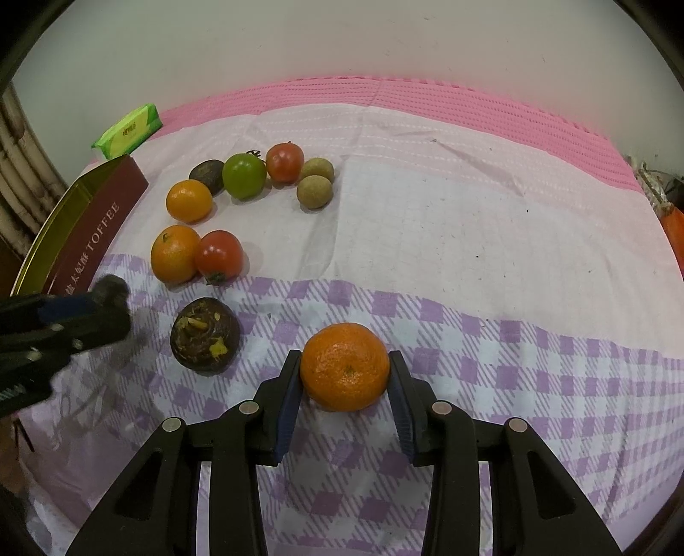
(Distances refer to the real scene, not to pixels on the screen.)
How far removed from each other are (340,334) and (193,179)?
19.0 centimetres

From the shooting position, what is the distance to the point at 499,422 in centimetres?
10.4

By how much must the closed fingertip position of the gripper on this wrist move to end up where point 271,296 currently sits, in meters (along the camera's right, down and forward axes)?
(-0.042, -0.033, 0.015)

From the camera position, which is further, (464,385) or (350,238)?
(350,238)

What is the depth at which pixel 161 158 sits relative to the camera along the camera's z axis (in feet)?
0.857

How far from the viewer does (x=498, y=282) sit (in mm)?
140

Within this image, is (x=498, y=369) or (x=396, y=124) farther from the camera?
(x=396, y=124)

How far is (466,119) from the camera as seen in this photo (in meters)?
0.245

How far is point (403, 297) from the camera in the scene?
0.135 m

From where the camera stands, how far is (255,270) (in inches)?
6.13

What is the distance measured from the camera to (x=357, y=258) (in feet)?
0.490

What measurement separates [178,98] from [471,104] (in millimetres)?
568

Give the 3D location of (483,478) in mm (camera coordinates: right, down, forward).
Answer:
(66, 89, 88)

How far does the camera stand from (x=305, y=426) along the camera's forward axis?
11.2 cm

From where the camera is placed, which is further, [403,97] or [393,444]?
[403,97]

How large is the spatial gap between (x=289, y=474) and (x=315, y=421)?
0.098 feet

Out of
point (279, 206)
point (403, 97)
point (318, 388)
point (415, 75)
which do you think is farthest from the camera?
point (415, 75)

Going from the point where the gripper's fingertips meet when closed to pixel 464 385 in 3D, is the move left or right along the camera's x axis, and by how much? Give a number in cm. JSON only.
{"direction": "right", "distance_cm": 5.9}

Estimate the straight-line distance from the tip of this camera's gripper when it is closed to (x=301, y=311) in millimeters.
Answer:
35

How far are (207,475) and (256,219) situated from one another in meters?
0.169

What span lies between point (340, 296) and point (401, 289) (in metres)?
0.034

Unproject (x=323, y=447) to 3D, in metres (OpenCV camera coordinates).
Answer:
(-0.009, 0.072, 0.106)

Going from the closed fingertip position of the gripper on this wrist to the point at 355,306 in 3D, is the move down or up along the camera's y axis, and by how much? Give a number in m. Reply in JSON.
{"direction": "up", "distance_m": 0.029}

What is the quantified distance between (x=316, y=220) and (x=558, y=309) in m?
0.172

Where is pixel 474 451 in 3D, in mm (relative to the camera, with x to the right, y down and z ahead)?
(36, 44, 56)

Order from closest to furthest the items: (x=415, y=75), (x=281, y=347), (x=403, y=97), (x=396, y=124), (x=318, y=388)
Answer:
(x=318, y=388)
(x=281, y=347)
(x=396, y=124)
(x=403, y=97)
(x=415, y=75)

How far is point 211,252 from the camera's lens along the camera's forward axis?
0.449 feet
